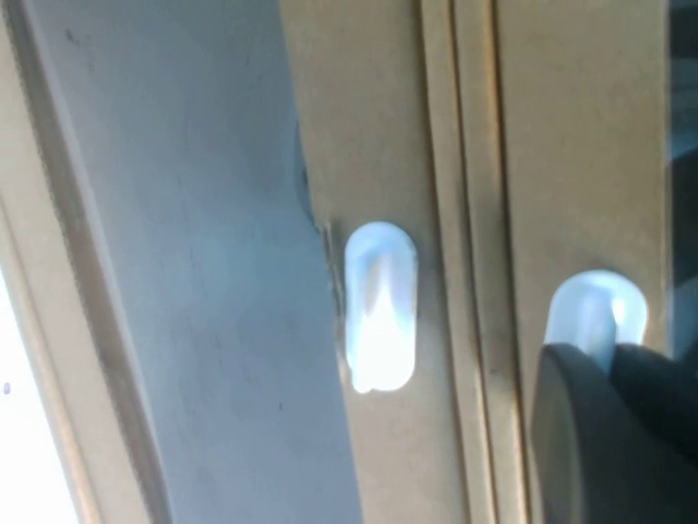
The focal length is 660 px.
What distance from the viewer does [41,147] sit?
0.173 m

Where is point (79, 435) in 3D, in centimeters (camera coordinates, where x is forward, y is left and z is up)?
(20.1, 7.9, -5.0)

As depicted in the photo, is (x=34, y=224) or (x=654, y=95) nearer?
(x=654, y=95)

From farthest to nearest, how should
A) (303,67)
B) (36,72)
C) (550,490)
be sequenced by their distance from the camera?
(36,72)
(303,67)
(550,490)

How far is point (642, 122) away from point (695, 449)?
51 millimetres

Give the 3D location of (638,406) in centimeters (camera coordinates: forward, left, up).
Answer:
(10.3, -4.6, -2.1)

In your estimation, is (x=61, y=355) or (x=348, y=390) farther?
(x=61, y=355)

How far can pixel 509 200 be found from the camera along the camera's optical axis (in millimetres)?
119

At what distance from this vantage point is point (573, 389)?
9.6 cm

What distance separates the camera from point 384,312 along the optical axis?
0.132 m

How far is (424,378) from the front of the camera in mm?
139

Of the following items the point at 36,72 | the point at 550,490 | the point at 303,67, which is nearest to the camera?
the point at 550,490

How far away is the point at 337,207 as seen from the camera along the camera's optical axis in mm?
134

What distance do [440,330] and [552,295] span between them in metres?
0.024

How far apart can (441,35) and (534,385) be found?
0.064 meters

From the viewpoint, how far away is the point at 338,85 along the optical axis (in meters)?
0.125

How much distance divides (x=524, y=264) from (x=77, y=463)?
155 millimetres

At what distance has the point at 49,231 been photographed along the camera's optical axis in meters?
0.180

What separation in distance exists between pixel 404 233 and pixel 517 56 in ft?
0.125

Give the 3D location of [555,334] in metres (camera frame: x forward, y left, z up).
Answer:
(0.118, -0.038, -0.012)

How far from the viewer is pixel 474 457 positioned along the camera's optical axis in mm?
141

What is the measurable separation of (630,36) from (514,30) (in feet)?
0.059

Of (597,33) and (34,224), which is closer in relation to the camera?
(597,33)
